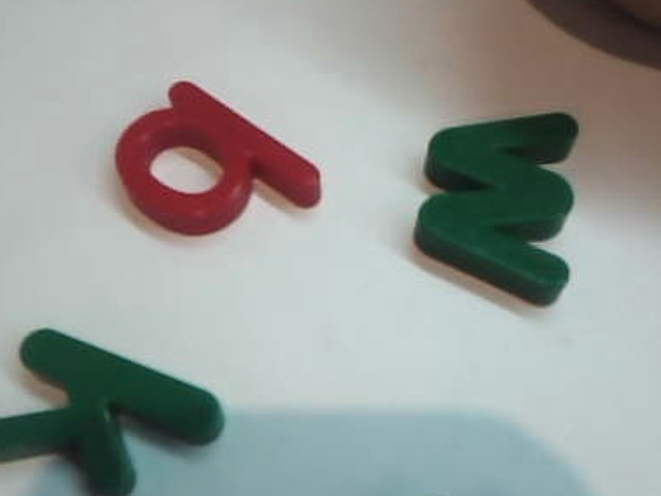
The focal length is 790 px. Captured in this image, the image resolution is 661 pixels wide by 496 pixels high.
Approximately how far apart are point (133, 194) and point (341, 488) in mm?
57

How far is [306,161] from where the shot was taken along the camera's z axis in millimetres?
130

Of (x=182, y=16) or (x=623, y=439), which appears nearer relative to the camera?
(x=623, y=439)

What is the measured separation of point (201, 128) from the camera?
133 millimetres

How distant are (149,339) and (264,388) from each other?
0.020 meters

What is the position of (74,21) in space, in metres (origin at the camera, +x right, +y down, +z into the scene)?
(-0.048, -0.042, 0.150)

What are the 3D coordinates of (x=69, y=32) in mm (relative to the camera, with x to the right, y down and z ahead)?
(-49, -40, 149)

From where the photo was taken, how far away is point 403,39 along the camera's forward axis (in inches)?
5.84

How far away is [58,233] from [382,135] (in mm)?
57

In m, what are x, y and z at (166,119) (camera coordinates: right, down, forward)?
(-0.027, -0.022, 0.134)

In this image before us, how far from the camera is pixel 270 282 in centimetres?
12.6

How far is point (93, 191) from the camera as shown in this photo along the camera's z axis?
0.133 metres

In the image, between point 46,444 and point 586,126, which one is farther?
point 586,126

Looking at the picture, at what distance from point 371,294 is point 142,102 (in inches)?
2.15

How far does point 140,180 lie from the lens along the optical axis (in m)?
0.129

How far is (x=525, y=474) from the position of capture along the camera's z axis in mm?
112

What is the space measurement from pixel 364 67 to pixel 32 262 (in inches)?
2.64

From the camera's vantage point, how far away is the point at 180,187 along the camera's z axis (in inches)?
5.24

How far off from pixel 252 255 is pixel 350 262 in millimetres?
16

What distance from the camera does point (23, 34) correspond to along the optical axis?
0.149m
